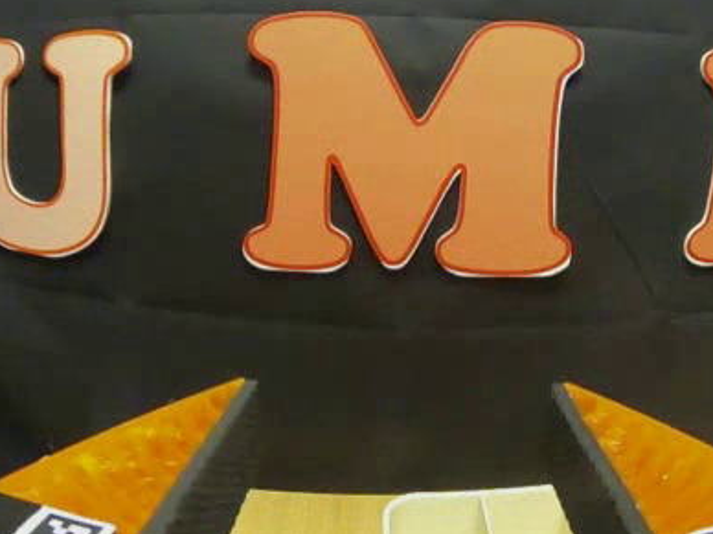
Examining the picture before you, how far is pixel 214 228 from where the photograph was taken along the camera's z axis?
660 mm

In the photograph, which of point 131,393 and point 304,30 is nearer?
point 304,30

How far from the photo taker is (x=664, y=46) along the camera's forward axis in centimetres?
55.8

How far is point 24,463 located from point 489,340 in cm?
75.8

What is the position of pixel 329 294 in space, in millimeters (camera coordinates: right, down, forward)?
(-30, 36, 669)

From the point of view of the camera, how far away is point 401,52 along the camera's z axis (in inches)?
23.42

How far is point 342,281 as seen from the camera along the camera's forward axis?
66.4 cm

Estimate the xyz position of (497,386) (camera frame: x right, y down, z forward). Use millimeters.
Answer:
(165, 168, 684)

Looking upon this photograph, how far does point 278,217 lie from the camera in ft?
2.101

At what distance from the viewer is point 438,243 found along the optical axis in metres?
0.634

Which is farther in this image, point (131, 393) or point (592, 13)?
point (131, 393)

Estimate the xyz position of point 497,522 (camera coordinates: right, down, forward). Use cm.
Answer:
(12.0, 27.2, 48.6)

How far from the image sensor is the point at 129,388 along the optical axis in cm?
73.5

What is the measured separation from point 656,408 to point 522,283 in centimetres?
27.0

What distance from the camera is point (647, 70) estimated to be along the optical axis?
1.858ft

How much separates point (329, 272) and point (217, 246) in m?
0.133

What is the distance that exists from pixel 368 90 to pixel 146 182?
28.6 cm

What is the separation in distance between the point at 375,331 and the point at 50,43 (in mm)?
570

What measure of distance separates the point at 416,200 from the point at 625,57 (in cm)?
30.1

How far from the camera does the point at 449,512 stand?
1.645 ft
